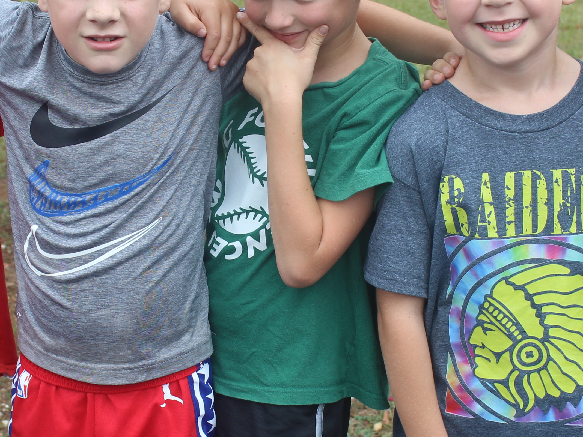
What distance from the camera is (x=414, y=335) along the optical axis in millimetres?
2034

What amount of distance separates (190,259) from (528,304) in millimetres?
609

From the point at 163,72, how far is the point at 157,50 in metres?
0.05

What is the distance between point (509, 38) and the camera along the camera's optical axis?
1.99 m

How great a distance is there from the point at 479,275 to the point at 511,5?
1.54 ft

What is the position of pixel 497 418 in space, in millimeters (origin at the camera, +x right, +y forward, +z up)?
(370, 2075, -361)

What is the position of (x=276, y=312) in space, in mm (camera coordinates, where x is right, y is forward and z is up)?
(-28, 2099, -172)

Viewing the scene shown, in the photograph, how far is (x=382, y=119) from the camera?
2.06 meters

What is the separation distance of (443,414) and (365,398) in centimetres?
15

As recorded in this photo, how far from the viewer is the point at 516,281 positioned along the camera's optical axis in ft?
6.66

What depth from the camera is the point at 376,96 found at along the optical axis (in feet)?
6.82

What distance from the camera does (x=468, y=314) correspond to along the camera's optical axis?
2.05m

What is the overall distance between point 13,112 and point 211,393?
640 millimetres

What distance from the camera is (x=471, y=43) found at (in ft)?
6.62

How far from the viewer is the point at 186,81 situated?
6.91ft

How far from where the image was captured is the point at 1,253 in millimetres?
2316

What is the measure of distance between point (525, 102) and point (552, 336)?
1.37 feet

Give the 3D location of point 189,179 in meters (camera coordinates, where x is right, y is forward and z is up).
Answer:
(-0.19, 2.09, 0.07)
